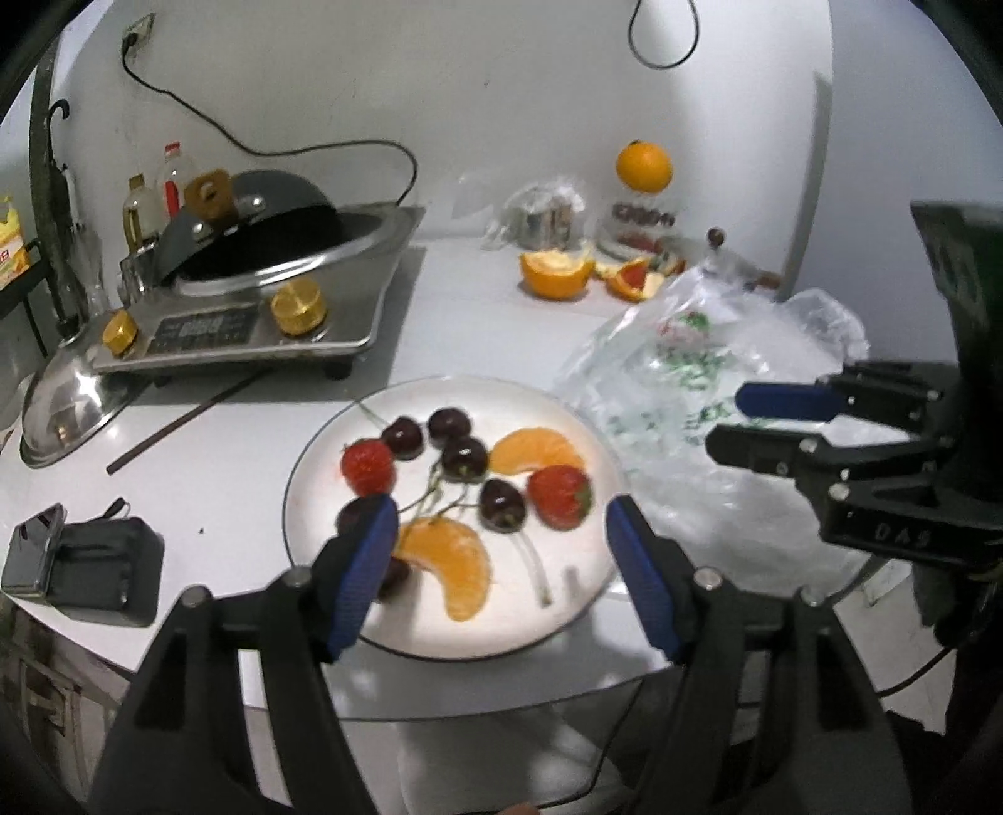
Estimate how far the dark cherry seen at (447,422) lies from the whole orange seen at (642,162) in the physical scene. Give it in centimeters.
Roughly 53.3 cm.

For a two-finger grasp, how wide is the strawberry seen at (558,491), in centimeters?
That'd be about 3.1 cm.

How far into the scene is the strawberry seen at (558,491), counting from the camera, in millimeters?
Maybe 191 mm.

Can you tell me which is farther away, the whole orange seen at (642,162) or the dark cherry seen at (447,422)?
The more distant is the whole orange.

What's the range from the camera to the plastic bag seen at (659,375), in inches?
13.1 in.

